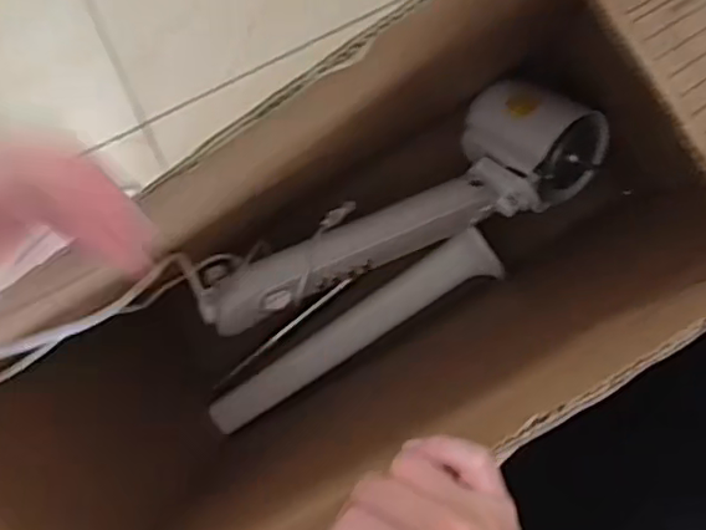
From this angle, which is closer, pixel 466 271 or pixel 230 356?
pixel 466 271

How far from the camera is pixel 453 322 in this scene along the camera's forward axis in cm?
78.7

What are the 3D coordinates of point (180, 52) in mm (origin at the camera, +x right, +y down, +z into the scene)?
(-232, -286, 963)

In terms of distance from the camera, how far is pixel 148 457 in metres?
0.705

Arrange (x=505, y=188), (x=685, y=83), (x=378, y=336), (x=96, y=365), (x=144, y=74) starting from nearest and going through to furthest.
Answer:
(x=685, y=83) < (x=96, y=365) < (x=505, y=188) < (x=378, y=336) < (x=144, y=74)

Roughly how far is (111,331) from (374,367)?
28.5 centimetres

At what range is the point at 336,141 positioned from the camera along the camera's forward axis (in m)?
0.850

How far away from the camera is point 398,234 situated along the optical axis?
78.8 centimetres

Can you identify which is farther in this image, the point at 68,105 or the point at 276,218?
the point at 68,105

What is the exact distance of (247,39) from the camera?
0.961 meters

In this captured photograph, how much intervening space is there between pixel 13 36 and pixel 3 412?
0.596 metres

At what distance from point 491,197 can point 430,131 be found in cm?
12.3

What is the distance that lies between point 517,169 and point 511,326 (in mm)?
174

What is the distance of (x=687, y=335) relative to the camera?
350mm

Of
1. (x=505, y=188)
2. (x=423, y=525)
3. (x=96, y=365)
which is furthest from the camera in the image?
(x=505, y=188)

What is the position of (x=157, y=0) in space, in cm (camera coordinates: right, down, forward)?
(-26.1, -35.2, 95.1)

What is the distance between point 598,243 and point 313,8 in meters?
0.474

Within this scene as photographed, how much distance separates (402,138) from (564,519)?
522 millimetres

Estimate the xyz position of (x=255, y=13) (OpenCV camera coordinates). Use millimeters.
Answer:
(-131, -337, 955)

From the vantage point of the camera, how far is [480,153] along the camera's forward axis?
829 mm

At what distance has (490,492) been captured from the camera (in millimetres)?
355

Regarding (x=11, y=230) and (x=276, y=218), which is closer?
(x=11, y=230)

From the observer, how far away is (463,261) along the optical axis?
0.833 m
